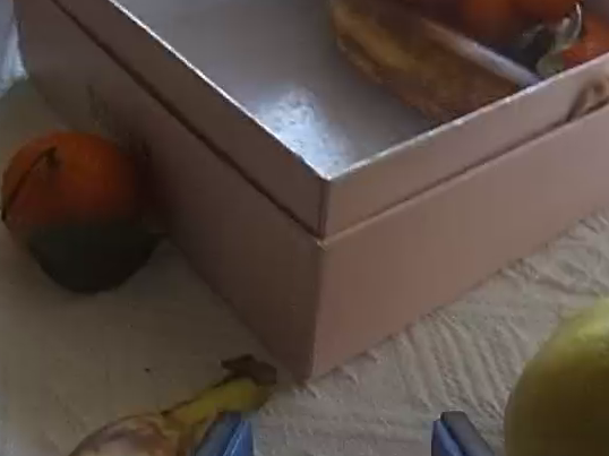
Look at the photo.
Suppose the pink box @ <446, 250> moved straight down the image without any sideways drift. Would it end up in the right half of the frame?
yes
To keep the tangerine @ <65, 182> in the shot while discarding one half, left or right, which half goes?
right
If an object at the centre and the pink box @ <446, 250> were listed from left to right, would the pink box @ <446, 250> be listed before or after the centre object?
after
